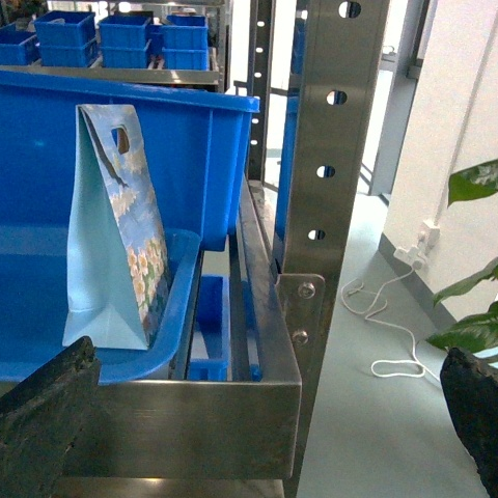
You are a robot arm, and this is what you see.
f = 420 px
The separation between the fingertips and the flower gift bag @ 118,279 measures 185 millimeters.
